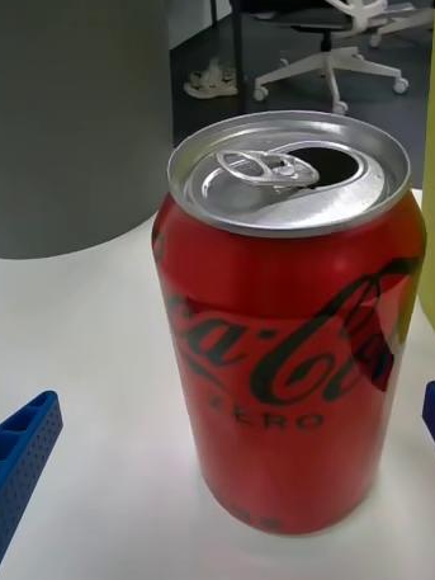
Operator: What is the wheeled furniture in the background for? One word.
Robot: Sitting
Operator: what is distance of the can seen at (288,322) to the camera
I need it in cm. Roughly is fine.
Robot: approximately 10 centimeters
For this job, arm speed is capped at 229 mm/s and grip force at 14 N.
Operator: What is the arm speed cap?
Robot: The arm speed is capped at 229 mm/s.
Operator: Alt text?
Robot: An opened red drink can stands on a white surface, with office chair bases in the background.
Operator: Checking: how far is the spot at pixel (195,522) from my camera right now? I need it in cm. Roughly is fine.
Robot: approximately 18 centimeters
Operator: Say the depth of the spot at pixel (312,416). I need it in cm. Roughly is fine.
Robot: approximately 12 centimeters
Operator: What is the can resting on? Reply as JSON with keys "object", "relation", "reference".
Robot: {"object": "can", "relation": "on", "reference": "white surface"}
